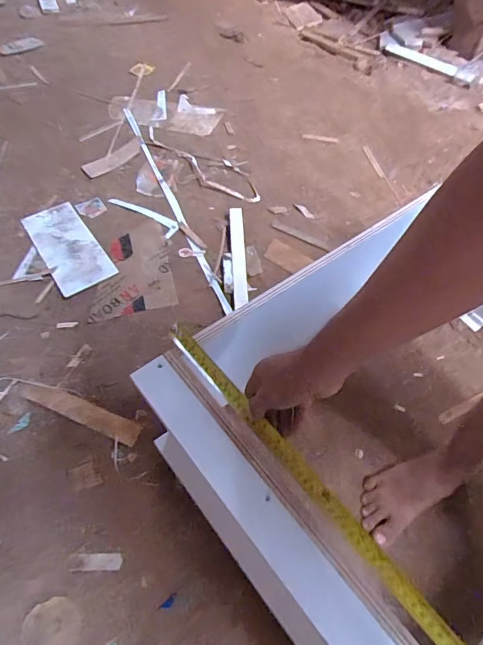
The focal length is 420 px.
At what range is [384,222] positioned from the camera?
765 mm

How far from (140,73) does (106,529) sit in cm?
160.1

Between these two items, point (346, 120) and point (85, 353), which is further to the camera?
point (346, 120)

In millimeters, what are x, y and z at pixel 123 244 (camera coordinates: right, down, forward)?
(-312, -206, 1114)

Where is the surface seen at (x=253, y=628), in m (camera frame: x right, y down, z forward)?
(0.019, 0.490, 0.670)

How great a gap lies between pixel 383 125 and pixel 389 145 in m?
0.11

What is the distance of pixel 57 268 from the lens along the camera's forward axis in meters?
1.06

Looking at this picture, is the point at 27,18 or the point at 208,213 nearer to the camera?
the point at 208,213

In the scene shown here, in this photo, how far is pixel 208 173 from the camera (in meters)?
1.29

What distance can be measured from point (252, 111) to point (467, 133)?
75.5cm

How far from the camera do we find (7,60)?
1621mm

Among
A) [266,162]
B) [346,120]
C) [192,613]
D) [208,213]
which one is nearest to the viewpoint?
[192,613]

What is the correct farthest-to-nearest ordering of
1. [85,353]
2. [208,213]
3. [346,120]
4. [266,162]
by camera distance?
[346,120]
[266,162]
[208,213]
[85,353]

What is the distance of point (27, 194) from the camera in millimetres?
1208

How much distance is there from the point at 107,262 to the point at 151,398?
0.62 meters

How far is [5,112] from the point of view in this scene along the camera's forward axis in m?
1.44

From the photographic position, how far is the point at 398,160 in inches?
54.46

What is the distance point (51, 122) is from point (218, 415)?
4.321 feet

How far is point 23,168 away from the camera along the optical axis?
126.5 centimetres

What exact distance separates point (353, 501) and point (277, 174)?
0.94m

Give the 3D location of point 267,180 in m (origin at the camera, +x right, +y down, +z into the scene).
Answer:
(0.080, -0.429, 1.279)

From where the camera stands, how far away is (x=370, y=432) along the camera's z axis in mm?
866

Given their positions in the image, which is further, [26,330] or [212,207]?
[212,207]
